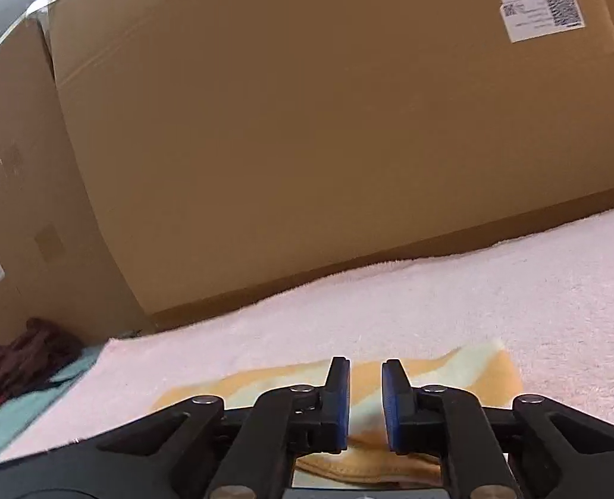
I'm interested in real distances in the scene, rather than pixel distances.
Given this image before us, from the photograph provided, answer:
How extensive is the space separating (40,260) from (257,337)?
0.471 m

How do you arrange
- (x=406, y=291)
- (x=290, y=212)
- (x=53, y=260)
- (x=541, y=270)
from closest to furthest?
(x=541, y=270)
(x=406, y=291)
(x=290, y=212)
(x=53, y=260)

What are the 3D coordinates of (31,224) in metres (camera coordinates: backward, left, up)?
(-0.623, 0.450, 0.044)

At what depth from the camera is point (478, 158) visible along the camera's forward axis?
40.3 cm

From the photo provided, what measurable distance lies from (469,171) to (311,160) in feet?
0.528

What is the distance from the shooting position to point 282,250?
0.504 m

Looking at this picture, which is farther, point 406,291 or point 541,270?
point 406,291

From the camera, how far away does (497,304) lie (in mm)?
261

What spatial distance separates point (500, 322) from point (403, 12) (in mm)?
303

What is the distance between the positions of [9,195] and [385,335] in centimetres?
66.3

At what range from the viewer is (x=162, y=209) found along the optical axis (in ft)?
1.744

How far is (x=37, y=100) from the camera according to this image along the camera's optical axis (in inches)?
21.46

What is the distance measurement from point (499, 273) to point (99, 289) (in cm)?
55.5

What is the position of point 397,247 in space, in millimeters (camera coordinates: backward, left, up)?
(-462, -95, 2)

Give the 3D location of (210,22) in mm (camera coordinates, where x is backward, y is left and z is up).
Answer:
(-437, 112, 247)

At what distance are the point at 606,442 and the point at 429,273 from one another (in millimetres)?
313

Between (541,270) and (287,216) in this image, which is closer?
(541,270)

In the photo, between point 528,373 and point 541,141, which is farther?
point 541,141

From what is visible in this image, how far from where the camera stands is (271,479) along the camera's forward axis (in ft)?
0.206

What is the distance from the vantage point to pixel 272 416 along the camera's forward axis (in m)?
0.085

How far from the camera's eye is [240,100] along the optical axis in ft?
1.497

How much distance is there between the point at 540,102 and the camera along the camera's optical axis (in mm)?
362

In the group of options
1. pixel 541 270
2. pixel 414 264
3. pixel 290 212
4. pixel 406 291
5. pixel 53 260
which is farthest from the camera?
pixel 53 260
